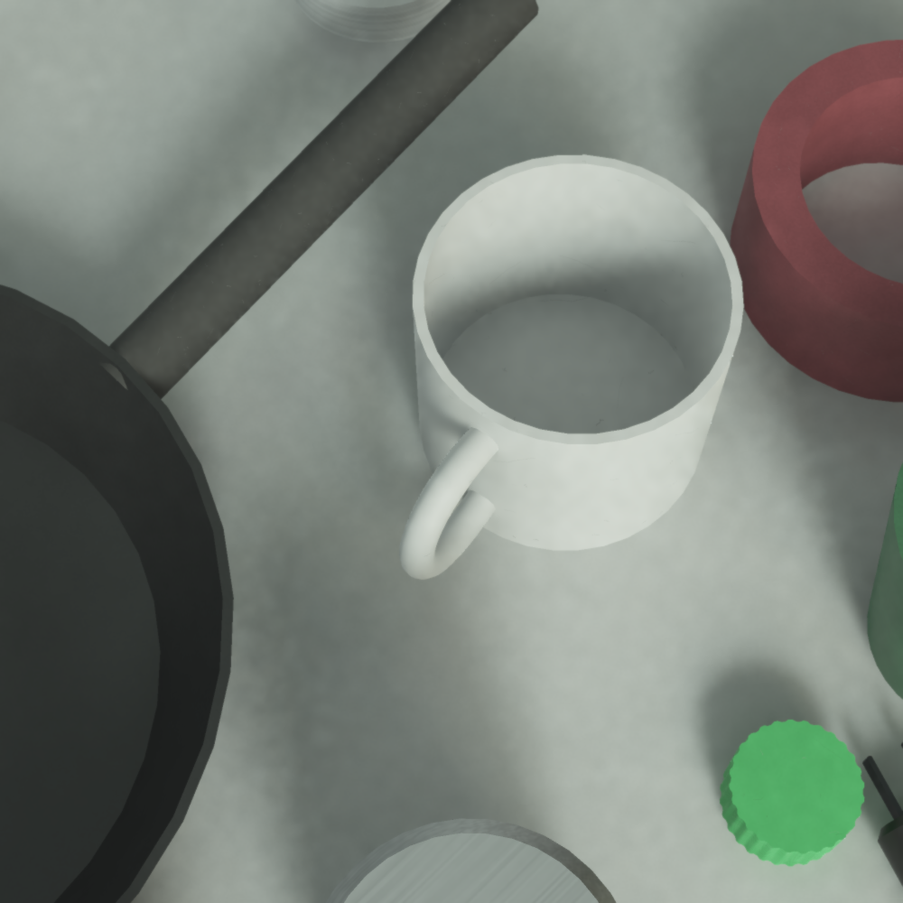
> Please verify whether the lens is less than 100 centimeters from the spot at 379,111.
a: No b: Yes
b: Yes
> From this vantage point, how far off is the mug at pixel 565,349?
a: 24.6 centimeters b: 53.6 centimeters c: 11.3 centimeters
b: 53.6 centimeters
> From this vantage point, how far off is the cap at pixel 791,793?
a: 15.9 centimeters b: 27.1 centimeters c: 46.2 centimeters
c: 46.2 centimeters
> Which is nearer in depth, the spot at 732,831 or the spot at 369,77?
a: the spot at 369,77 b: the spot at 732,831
b: the spot at 732,831
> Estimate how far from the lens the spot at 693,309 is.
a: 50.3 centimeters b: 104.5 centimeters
a: 50.3 centimeters
